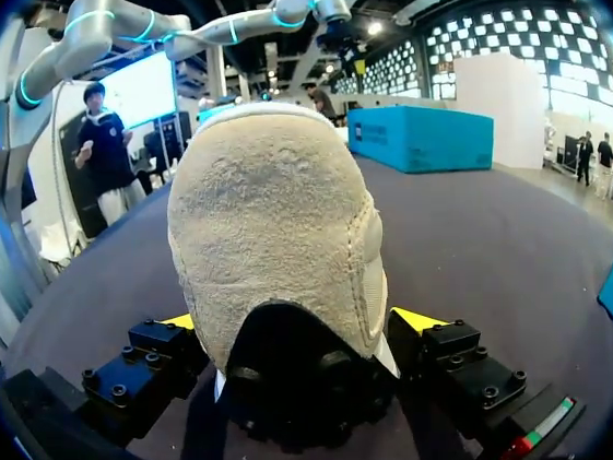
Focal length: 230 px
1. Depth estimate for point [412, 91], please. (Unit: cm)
521.4
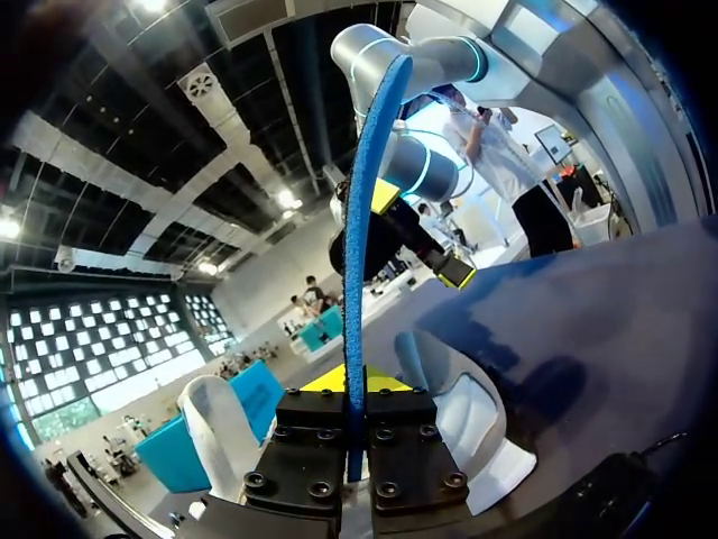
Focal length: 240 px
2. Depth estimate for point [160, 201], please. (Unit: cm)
353.2
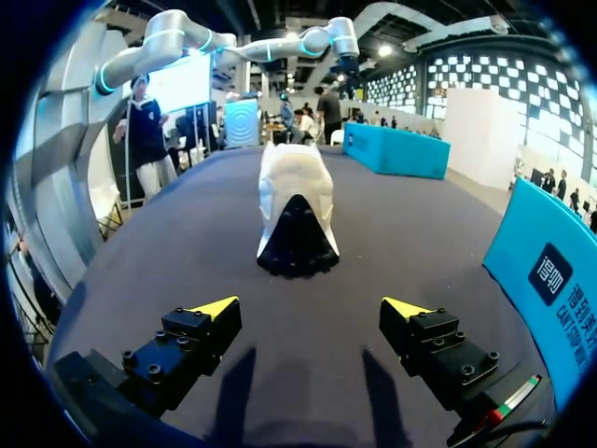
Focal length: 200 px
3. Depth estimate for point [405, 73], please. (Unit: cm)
481.4
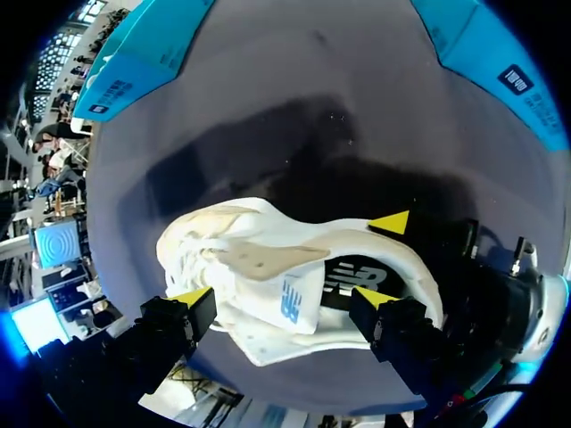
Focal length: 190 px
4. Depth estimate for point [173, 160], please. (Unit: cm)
23.7
